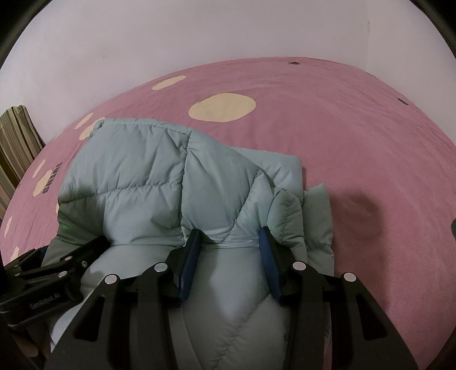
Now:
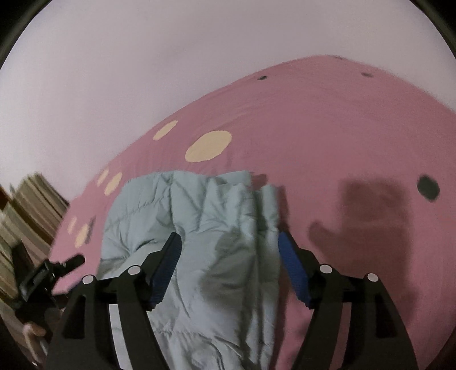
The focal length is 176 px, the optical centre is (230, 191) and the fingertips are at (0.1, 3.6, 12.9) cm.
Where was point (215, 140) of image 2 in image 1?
[233, 103]
